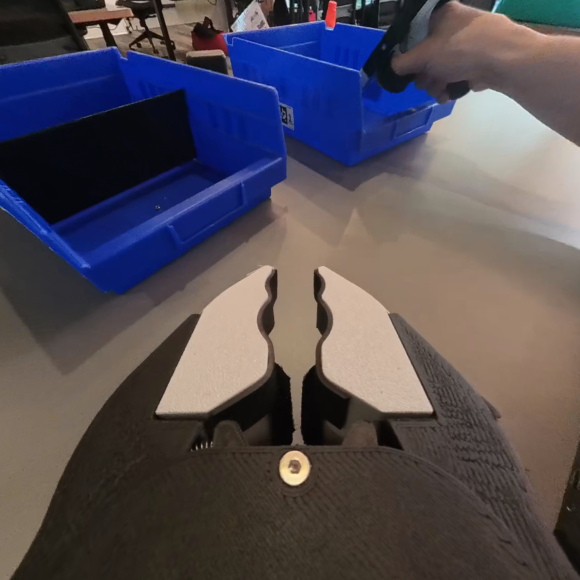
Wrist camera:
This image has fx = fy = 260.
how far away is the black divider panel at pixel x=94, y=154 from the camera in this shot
about 264 mm
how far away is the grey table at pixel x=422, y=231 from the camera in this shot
about 262 mm
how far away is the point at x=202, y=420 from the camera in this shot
about 63 mm
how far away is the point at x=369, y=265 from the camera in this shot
about 235 mm
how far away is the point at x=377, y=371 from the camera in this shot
about 72 mm
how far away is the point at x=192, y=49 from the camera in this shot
about 4026 mm
